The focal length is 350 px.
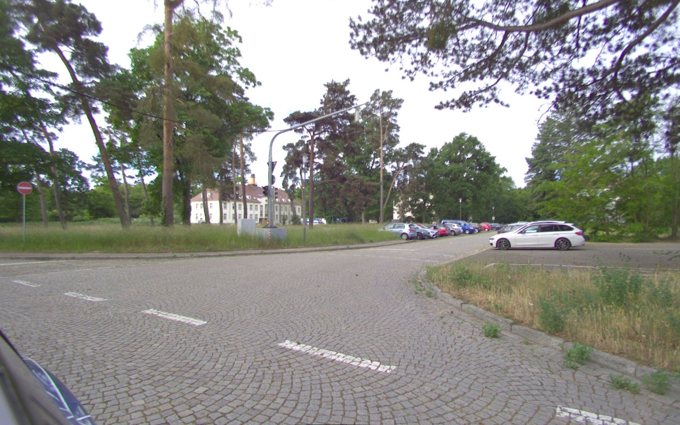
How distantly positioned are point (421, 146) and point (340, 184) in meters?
46.2

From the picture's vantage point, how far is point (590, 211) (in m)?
25.7

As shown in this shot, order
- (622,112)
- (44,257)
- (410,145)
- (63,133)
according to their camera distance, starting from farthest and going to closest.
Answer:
(410,145), (63,133), (44,257), (622,112)

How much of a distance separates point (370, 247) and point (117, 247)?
13.9 metres

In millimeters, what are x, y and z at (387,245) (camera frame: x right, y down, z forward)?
(3583, 2301, 24131)

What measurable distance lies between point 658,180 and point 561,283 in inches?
883

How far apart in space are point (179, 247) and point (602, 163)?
2756cm

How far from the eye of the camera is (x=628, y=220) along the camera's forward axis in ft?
82.1

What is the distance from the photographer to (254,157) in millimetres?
58191

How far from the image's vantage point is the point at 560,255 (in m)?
16.1

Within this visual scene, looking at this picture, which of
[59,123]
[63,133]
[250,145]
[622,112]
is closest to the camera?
[622,112]

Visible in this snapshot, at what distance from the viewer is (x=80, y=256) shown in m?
15.9

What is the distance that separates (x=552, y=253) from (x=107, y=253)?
2114cm

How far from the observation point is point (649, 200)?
71.3 feet

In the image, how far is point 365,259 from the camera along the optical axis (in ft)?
49.2

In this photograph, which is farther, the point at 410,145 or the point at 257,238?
the point at 410,145

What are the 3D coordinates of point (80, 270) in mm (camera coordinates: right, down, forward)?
(-8415, 1897, 11691)

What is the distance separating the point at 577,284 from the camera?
697 centimetres

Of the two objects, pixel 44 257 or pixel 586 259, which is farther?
pixel 44 257

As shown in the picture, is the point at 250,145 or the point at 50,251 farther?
the point at 250,145

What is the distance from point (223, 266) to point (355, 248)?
33.9 ft

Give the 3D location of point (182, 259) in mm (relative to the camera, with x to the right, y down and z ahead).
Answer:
(-6899, 2131, 16014)

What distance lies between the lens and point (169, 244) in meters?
17.8
